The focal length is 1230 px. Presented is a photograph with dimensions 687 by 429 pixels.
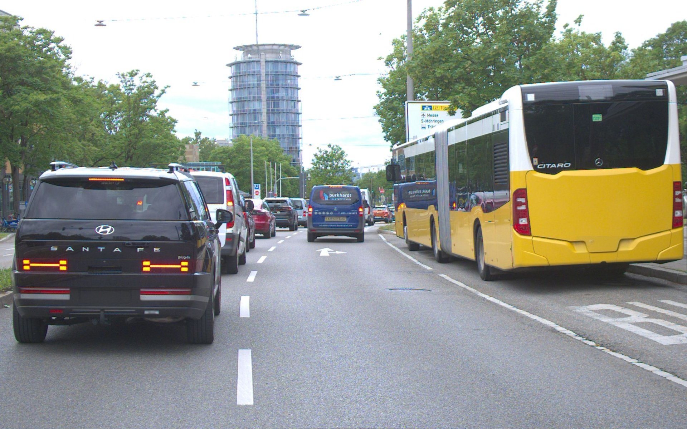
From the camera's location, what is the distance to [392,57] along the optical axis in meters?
57.3

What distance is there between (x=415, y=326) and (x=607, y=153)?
5223 mm

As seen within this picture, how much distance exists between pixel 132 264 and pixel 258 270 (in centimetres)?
1298

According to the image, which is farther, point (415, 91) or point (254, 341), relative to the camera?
point (415, 91)

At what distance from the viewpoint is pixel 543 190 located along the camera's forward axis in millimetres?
17671

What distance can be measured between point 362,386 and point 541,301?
25.2 feet

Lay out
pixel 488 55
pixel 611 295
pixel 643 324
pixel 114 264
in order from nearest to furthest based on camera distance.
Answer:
pixel 114 264, pixel 643 324, pixel 611 295, pixel 488 55

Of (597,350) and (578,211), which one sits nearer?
(597,350)

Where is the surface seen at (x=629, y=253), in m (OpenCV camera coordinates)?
(4.16, 0.62, 17.67)

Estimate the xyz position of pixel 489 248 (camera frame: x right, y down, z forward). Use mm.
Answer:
(2576, 657, 21284)

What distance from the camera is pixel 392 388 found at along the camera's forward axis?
31.7 feet

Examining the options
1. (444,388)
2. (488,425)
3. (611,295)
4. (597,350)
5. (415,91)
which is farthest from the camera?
(415,91)

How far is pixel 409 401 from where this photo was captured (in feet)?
29.5

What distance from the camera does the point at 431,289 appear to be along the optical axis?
19.5 m

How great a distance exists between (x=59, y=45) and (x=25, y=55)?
4.18 metres

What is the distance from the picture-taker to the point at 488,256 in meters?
21.3

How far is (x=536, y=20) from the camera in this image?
36.5 metres

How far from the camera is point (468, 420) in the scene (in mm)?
8443

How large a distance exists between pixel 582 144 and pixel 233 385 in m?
9.36

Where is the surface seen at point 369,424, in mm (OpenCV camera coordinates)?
(190, 1426, 8189)

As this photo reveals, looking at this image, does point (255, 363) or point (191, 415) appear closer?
point (191, 415)

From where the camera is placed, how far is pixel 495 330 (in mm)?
13611

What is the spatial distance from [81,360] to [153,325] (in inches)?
33.9
